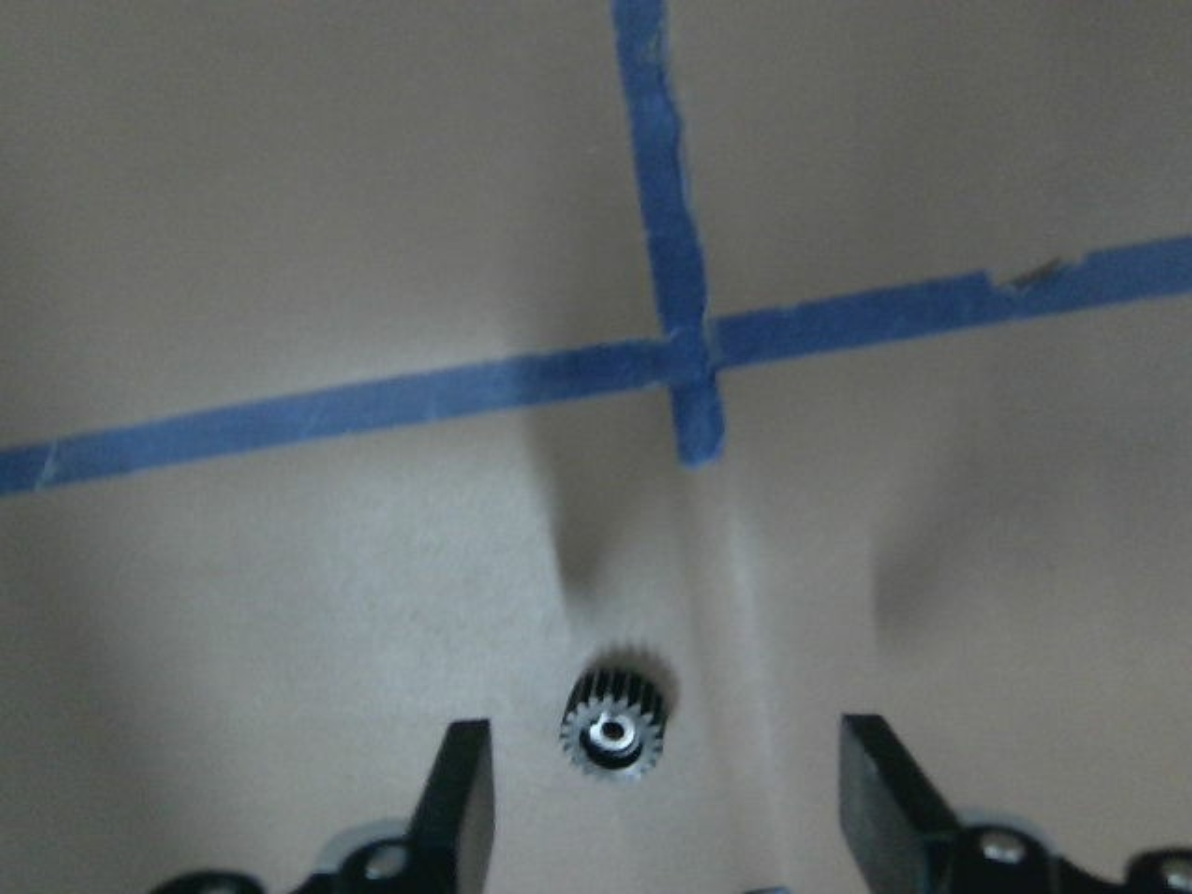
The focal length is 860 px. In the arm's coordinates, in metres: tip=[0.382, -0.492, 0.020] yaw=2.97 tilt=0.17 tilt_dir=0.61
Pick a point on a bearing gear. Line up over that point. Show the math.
Bearing gear: pixel (613, 716)
Spot straight below the gripper: (671, 697)
Offset right in the picture ≈ -0.012 m
Offset up in the picture ≈ -0.002 m
Picture right, in the arm's axes = (cos(yaw), sin(yaw)) = (cos(2.97), sin(2.97)) = (-0.985, 0.171)
Picture up, in the arm's axes = (-sin(yaw), cos(yaw)) = (-0.171, -0.985)
Move = offset right × picture right + offset up × picture up = -0.012 × (-0.985, 0.171) + (-0.002) × (-0.171, -0.985) = (0.012, 0.000) m
Target = tip + move = (0.382, -0.492) + (0.012, 0.000) = (0.394, -0.492) m
Length of the move = √(0.012² + 0.000²) = 0.012 m
Lined up before the move (within 0.02 m)? 0.012 < 0.02, so yes
